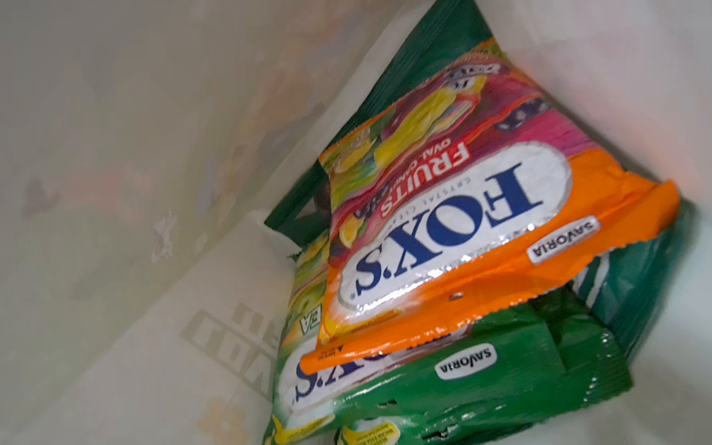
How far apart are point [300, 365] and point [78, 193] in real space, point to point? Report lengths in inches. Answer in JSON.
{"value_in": 4.1}
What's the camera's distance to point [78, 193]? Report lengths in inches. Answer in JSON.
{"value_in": 5.3}
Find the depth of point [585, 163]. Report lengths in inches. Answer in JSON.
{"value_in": 4.6}
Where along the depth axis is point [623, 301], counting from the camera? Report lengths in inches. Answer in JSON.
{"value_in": 4.4}
